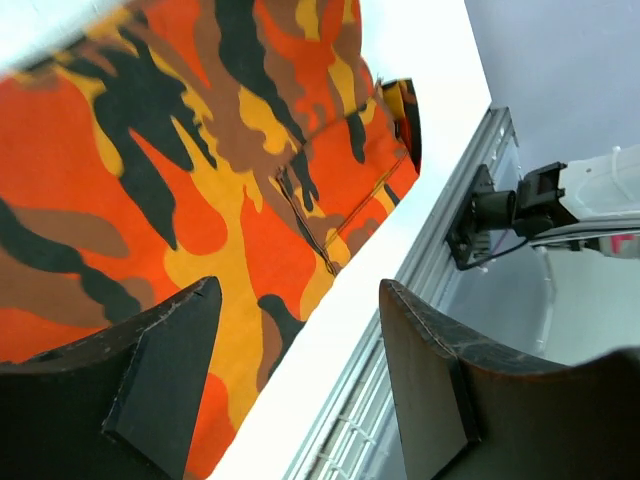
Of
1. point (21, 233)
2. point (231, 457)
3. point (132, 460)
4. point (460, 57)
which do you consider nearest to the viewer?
point (132, 460)

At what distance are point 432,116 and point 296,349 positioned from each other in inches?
15.36

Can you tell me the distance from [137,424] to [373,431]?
0.400 metres

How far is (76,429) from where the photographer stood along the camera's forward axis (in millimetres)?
63

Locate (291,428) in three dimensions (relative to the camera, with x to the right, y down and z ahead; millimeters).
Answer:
(-18, 161, 341)

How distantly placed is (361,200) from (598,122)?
652 millimetres

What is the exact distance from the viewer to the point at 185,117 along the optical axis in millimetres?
238

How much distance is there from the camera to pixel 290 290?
28.3 cm

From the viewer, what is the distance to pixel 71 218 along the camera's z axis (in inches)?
7.44

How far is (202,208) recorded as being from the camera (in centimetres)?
24.0

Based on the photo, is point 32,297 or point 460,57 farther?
point 460,57

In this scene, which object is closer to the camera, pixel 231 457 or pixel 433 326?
pixel 433 326

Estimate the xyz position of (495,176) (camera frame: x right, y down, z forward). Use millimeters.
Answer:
(342, -126, 730)

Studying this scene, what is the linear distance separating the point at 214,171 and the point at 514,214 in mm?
479

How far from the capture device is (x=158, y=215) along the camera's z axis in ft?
0.720

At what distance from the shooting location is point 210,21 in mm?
253

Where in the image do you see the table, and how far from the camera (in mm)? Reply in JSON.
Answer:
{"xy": [330, 330], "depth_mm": 382}

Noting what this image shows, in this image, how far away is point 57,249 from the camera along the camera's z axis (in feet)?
0.604
